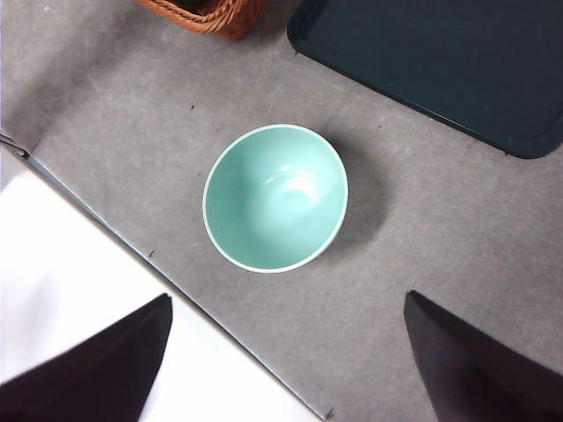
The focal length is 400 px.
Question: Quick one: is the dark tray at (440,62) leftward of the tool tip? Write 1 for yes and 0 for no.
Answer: 0

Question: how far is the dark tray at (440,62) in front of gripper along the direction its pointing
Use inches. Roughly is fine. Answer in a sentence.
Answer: The forward distance from the fingertips along the gripper's pointing direction to the dark tray at (440,62) is 10 in.

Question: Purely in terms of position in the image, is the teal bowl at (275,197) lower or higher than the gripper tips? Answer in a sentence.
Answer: The teal bowl at (275,197) is higher in the image.

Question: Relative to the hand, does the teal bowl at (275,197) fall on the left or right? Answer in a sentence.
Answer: From the hand's current position, the teal bowl at (275,197) is to the left.

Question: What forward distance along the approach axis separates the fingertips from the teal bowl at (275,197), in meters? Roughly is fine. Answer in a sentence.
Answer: Counting only the direction the gripper points, the teal bowl at (275,197) is ahead of the jaw tips by 0.24 m.

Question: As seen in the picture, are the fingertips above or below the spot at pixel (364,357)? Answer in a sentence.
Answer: The fingertips appear above the spot at pixel (364,357) in the picture.

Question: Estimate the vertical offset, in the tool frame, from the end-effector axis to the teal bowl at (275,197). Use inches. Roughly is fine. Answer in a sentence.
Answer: The up/down move of the end effector in its own frame that lines it up with the teal bowl at (275,197) is 2 in down.

